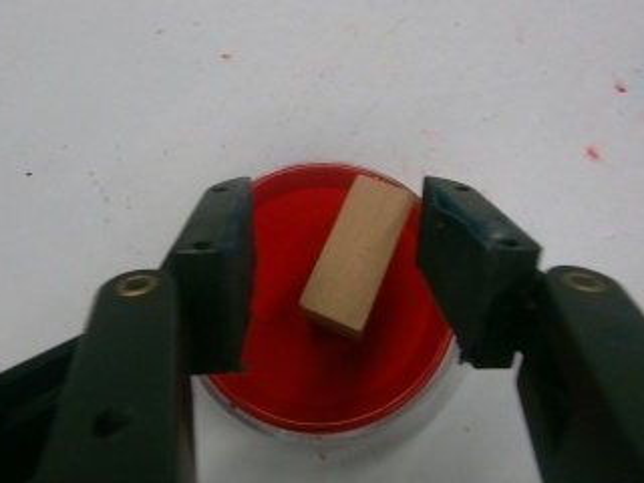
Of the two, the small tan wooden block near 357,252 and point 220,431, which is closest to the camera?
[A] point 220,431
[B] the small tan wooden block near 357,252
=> [B] the small tan wooden block near 357,252
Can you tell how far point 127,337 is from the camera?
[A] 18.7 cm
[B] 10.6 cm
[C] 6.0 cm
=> [C] 6.0 cm
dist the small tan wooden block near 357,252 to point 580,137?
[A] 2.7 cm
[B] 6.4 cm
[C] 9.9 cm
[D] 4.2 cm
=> [C] 9.9 cm
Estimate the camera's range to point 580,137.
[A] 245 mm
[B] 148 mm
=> [B] 148 mm
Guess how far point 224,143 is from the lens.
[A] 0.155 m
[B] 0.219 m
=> [A] 0.155 m
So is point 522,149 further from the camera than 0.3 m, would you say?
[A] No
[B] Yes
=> [A] No
